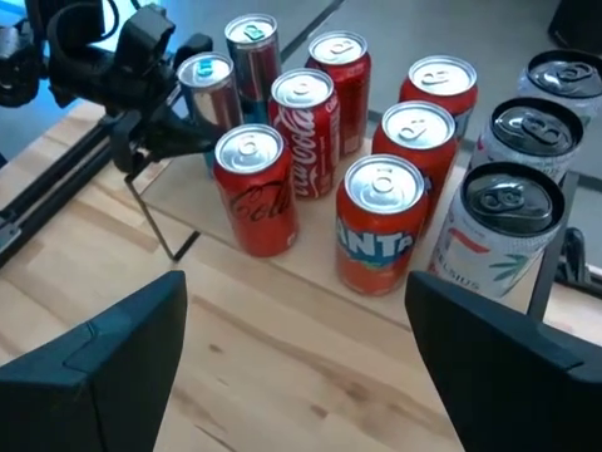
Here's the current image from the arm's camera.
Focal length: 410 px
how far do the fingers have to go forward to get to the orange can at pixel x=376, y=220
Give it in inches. 6.6 inches.
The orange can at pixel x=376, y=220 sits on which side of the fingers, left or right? Right.
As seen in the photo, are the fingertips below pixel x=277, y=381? No.
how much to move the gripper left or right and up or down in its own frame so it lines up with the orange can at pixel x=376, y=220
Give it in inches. 2.4 inches right, then 1.6 inches down.
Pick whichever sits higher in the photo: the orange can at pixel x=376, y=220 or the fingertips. The orange can at pixel x=376, y=220.
